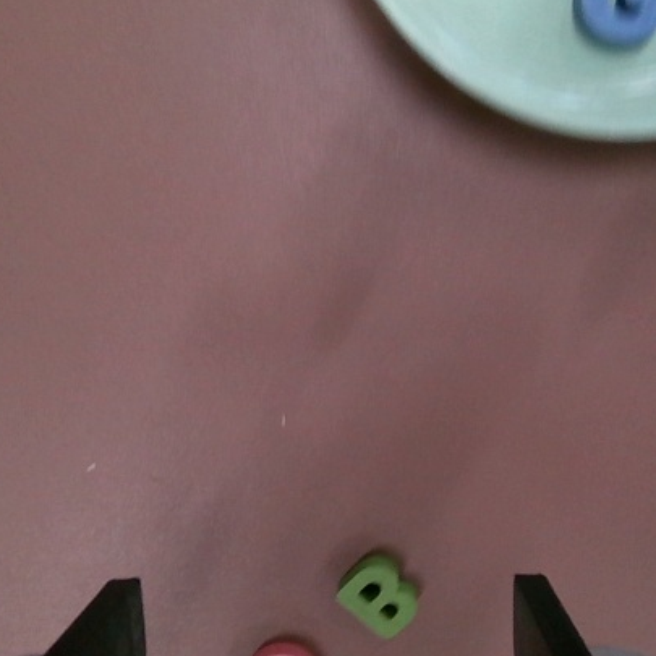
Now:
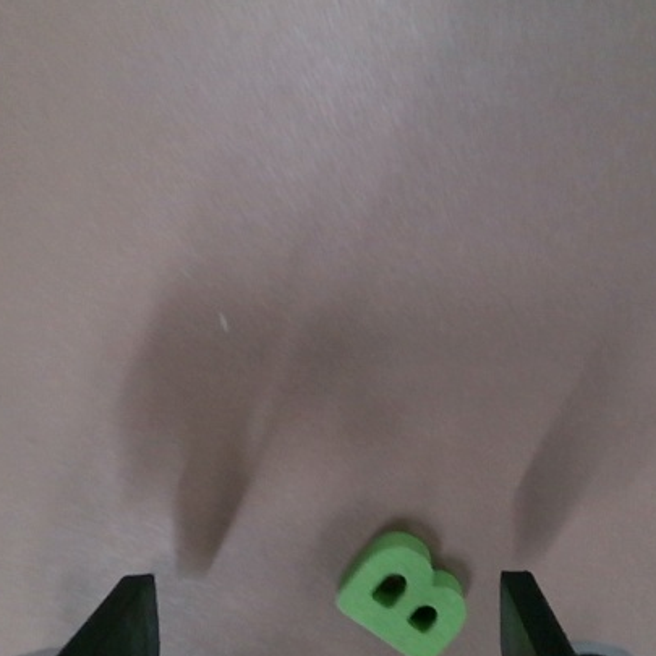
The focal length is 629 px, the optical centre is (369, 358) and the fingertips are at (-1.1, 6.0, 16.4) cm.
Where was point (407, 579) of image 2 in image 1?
[381, 586]
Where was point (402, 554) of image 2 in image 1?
[380, 570]
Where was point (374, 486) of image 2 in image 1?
[368, 526]
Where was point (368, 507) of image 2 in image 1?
[363, 538]
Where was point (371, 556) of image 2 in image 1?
[361, 570]
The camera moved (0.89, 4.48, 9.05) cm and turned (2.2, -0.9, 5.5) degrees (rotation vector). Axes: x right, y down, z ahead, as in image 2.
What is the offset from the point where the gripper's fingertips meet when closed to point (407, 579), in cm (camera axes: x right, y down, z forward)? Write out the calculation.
Same point in image 1: (381, 586)
Lens distortion: small
Without the rotation = (381, 586) rotated by (-2.2, 0.9, -5.5) degrees = (414, 611)
Shift in y = 611 - 579 = 32 px
Pixels from centre = 611 - 358 = 253 px
Depth = (focal length * move down - pixels from centre * move ahead) / shift = (629 * 4.48 - 253 * 9.05) / 32 = (2817.92 - 2289.65) / 32 = 528.27 / 32 = 16.5 cm
Right of the camera = (x - centre x) * depth / focal length = (407 - 369) * 16.5 / 629 = 1.0 cm
Down from the camera = (y - centre y) * depth / focal length = (579 - 358) * 16.5 / 629 = 5.8 cm
From the fingertips = (right, down, depth) - fingertips = (1.0, 5.8, 16.5) - (-1.1, 6.0, 16.4) = (2.1, -0.2, 0.1) cm
Would the fingertips close on that exact spot? maybe
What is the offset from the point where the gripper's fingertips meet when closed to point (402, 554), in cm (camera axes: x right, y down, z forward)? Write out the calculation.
Same point in image 1: (380, 570)
Lens distortion: small
Without the rotation = (380, 570) rotated by (-2.2, 0.9, -5.5) degrees = (412, 595)
Shift in y = 595 - 554 = 41 px
Pixels from centre = 595 - 358 = 237 px
Depth = (focal length * move down - pixels from centre * move ahead) / shift = (629 * 4.48 - 237 * 9.05) / 41 = (2817.92 - 2144.85) / 41 = 673.07 / 41 = 16.4 cm
Right of the camera = (x - centre x) * depth / focal length = (402 - 369) * 16.4 / 629 = 0.9 cm
Down from the camera = (y - centre y) * depth / focal length = (554 - 358) * 16.4 / 629 = 5.1 cm
From the fingertips = (right, down, depth) - fingertips = (0.9, 5.1, 16.4) - (-1.1, 6.0, 16.4) = (2.0, -0.9, 0.0) cm
Would the fingertips close on that exact spot? yes
